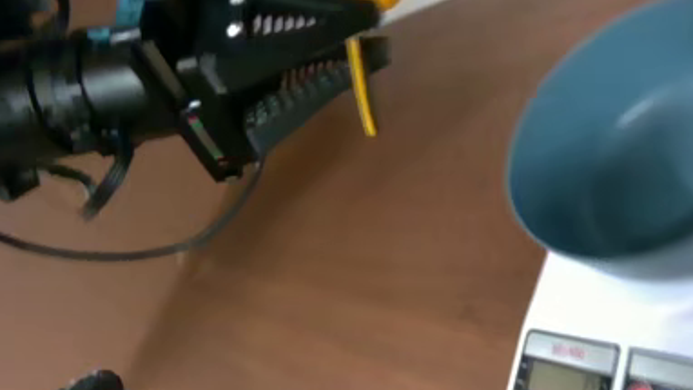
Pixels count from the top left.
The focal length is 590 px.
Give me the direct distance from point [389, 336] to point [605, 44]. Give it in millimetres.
292 mm

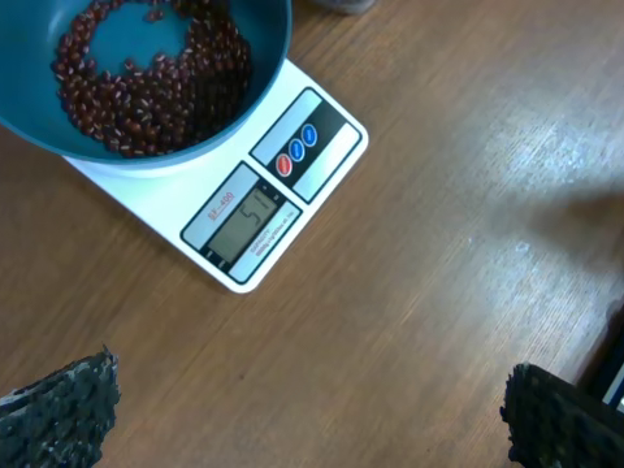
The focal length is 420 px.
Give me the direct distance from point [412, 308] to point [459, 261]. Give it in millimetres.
53 mm

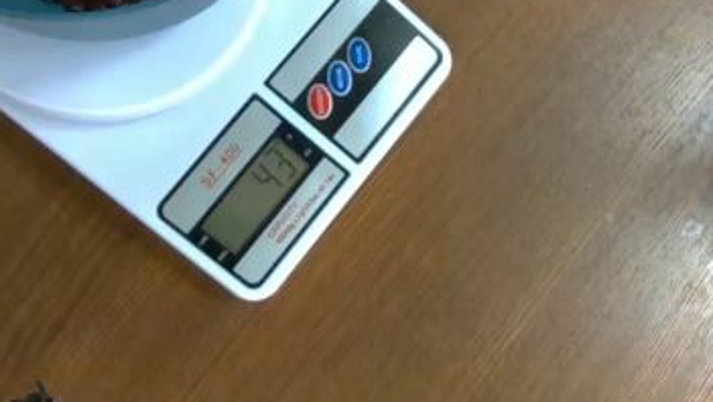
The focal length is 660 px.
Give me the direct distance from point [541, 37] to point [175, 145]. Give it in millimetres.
190 mm

